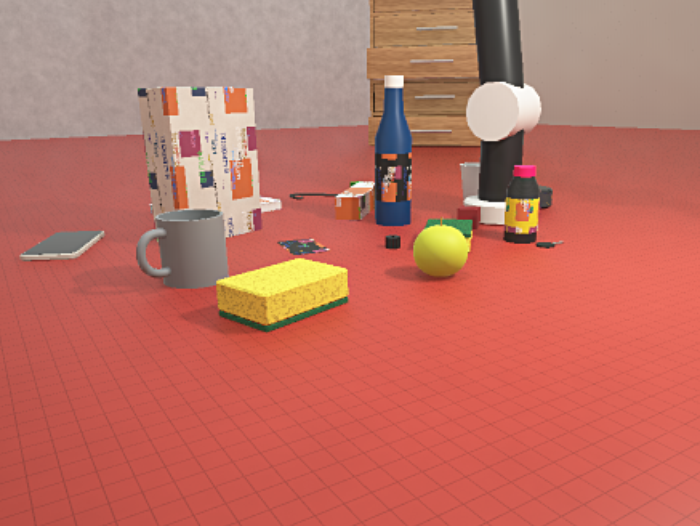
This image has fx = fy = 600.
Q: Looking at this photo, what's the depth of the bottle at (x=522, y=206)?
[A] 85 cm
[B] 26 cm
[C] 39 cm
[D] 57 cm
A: [A] 85 cm
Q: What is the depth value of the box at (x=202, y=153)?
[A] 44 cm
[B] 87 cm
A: [B] 87 cm
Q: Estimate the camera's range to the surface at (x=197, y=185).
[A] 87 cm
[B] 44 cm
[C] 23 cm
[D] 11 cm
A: [A] 87 cm
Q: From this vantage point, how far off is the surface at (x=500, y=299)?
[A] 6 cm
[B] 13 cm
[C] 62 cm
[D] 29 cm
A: [C] 62 cm
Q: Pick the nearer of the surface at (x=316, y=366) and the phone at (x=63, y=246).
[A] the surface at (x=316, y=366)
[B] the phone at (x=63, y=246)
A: [A] the surface at (x=316, y=366)
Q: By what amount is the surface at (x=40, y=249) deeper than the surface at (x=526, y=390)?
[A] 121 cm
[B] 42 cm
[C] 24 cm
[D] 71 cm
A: [B] 42 cm
